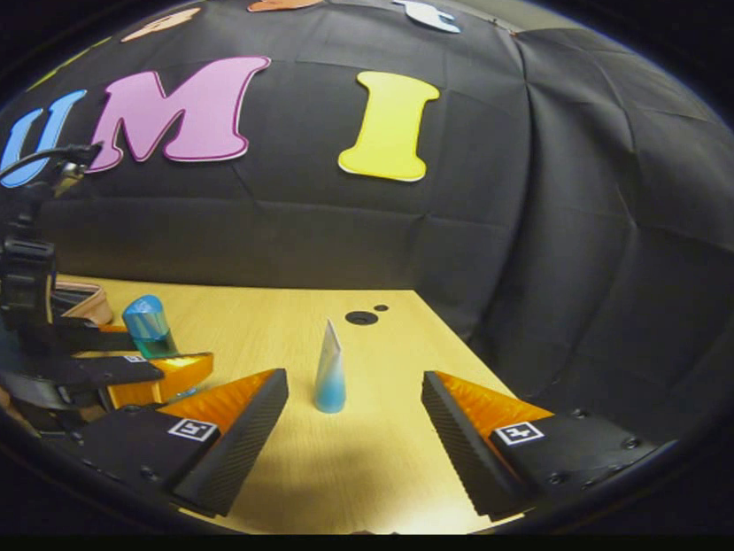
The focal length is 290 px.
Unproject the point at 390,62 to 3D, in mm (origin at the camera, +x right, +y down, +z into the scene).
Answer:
(54, -472, 396)

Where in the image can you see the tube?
[328,370]

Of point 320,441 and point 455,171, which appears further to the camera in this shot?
point 455,171

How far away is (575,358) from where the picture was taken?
1.568 ft

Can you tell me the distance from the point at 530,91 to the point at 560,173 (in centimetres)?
28.6

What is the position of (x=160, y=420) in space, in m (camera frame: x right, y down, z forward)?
(-0.070, 0.057, 0.064)

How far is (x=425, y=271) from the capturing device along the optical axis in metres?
0.597

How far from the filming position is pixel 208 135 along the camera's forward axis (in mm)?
366

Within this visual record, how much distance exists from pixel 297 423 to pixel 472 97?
0.714 m

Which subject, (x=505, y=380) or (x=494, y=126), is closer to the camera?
(x=494, y=126)

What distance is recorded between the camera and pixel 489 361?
2.172 feet

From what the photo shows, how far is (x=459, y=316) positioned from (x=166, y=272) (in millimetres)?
694

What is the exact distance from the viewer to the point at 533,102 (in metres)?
0.503

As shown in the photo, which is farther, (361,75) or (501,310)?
(501,310)

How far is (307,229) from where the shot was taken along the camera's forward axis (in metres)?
0.494

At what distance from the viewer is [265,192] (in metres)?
0.442

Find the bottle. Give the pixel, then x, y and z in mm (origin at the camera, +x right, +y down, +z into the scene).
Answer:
[148,328], at (-175, 49, 171)

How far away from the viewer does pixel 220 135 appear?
0.373 m

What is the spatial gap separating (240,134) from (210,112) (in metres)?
0.080
